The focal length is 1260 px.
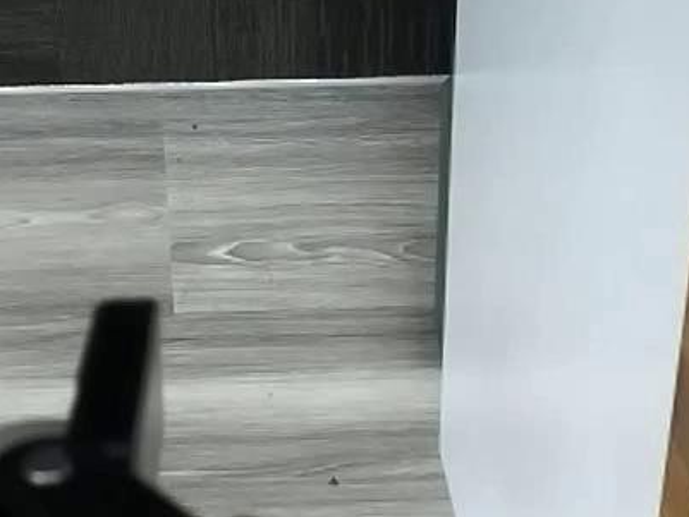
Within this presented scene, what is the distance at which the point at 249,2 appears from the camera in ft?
4.26

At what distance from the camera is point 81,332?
1.50m

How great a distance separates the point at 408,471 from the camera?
159.5 cm

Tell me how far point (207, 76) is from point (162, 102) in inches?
2.41

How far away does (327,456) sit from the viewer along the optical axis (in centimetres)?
158.3

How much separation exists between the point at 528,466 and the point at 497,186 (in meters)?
0.24

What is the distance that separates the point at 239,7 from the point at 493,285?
449 mm

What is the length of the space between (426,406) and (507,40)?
27.67 inches

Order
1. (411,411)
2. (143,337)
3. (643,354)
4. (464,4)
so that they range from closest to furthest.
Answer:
(143,337) → (643,354) → (464,4) → (411,411)

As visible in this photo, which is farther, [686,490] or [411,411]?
[411,411]

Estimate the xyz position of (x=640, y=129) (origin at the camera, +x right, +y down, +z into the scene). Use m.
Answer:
(0.130, -0.057, 0.566)

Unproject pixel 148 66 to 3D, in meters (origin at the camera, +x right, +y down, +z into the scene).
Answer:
(-0.209, -0.205, 1.326)

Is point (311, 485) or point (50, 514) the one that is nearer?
point (50, 514)

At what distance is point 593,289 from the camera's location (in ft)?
2.16

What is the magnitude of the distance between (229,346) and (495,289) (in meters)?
0.56

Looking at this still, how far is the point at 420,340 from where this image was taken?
4.954 ft

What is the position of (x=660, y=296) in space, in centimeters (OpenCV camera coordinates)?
(12.9, 1.5, 52.6)

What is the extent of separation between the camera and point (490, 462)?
1.08 m

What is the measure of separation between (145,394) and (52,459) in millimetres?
19

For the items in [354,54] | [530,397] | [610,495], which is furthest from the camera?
[354,54]

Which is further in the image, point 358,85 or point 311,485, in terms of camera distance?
point 311,485

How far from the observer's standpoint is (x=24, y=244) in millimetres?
1439

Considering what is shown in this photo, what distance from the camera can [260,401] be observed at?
1.54 m
